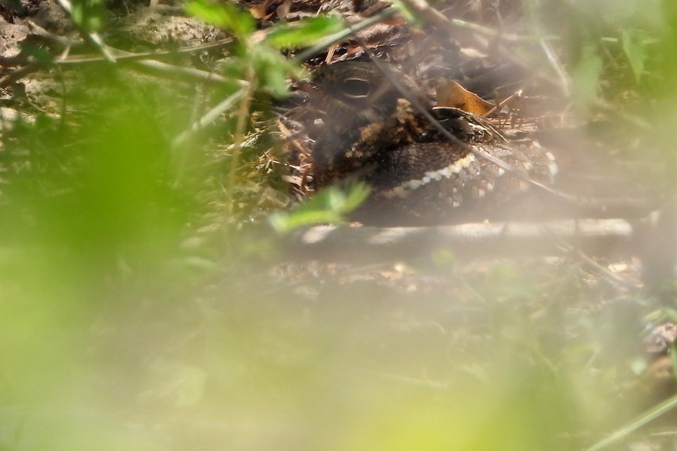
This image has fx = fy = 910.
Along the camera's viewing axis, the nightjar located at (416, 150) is 44.8 cm out.
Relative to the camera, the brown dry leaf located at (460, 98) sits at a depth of 46.1 cm.
